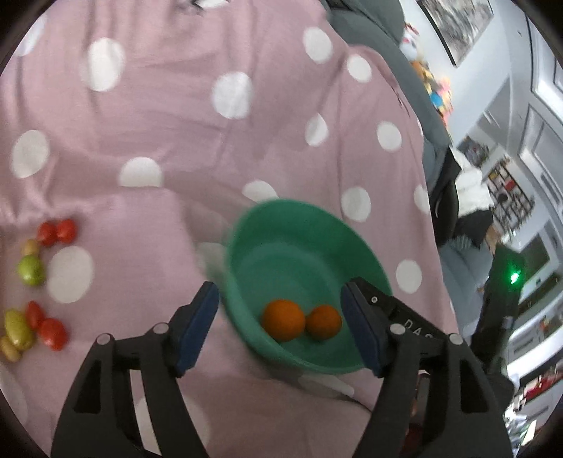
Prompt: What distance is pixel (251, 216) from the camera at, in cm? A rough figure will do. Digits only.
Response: 22

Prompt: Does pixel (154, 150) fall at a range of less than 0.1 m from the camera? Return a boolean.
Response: False

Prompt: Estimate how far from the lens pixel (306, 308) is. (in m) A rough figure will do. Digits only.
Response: 0.26

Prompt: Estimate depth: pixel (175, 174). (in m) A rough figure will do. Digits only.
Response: 0.29

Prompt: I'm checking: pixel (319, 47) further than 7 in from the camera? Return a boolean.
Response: True

